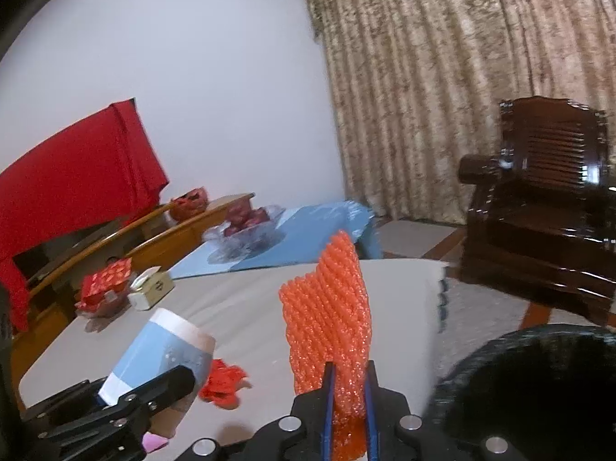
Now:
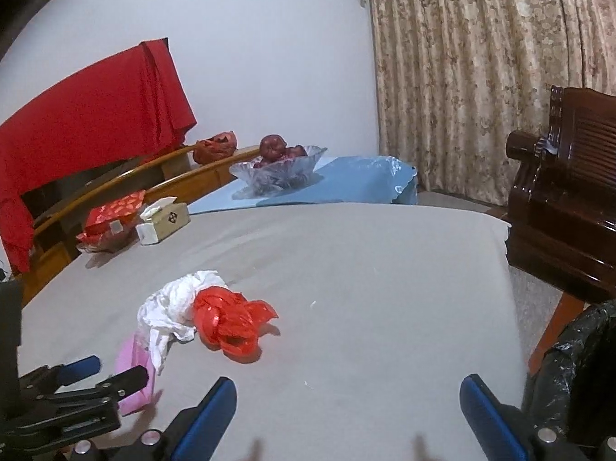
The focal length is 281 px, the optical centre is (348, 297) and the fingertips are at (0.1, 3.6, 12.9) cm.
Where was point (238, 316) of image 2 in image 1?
[220, 379]
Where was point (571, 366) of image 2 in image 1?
[452, 400]
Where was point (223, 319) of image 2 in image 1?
[210, 381]
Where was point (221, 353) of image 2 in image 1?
[212, 403]
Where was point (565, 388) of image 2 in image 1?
[442, 416]
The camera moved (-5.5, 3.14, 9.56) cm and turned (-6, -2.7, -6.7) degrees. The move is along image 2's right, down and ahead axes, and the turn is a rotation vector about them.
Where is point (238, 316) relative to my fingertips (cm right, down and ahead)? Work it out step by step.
Same point in image 1: (220, 379)
Lens distortion: too large to triangulate
Depth by eye ≈ 21.8 cm
Right of the camera ≈ -9.0 cm
Down from the camera ≈ 1.5 cm
From the fingertips = (right, down, depth) - fingertips = (-9.0, 1.5, 21.8) - (0.1, 3.6, 12.9) = (-9.1, -2.1, 8.9) cm
Between the fingers? no
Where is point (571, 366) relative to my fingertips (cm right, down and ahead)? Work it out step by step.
Same point in image 1: (452, 400)
Lens distortion: too large to triangulate
Depth by eye ≈ 14.0 cm
Right of the camera ≈ 15.0 cm
Down from the camera ≈ 4.7 cm
From the fingertips = (right, down, depth) - fingertips = (15.0, 4.7, 14.0) - (0.1, 3.6, 12.9) = (14.9, 1.1, 1.1) cm
Between the fingers? no
